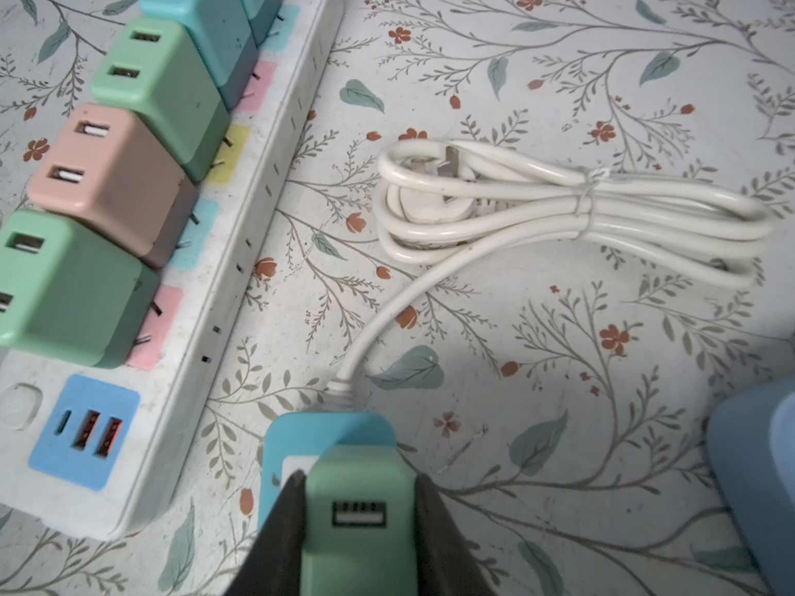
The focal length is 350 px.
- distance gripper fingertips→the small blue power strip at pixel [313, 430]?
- About 4 cm.
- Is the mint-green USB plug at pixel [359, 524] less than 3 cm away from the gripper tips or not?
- Yes
